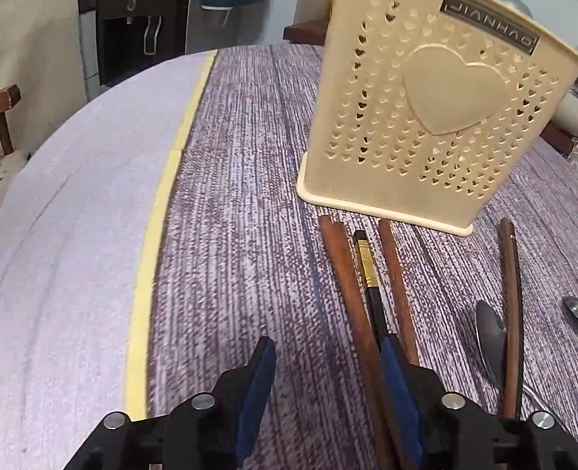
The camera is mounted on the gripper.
Operator: Which is more close to camera, point (x=488, y=47) or point (x=392, y=131)?
Robot: point (x=488, y=47)
Operator: Need depth of point (x=431, y=398) from the camera. I need it in mm.
Robot: 69
Operator: What's the distance to point (x=209, y=349) from the camera position? I need it in mm.
Robot: 130
